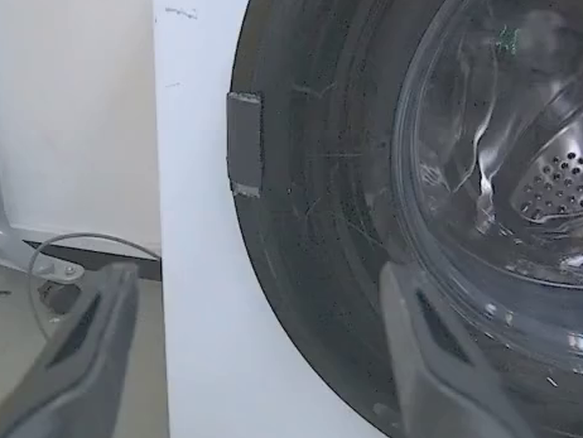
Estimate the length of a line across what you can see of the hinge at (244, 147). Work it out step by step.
Actual span ≈ 6.3 cm
Edges: (244, 91), (244, 197)
Apparent span = 197 - 91 = 106 px
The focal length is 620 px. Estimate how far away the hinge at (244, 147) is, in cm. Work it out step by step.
Distance = focal length * actual span / apparent span = 620 * 6.3 / 106 = 36.8 cm
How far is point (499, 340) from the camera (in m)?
0.429
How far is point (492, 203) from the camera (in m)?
0.426
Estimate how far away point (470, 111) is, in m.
0.396
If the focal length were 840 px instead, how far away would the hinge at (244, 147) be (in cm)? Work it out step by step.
Distance = focal length * actual span / apparent span = 840 * 6.3 / 106 = 49.9 cm
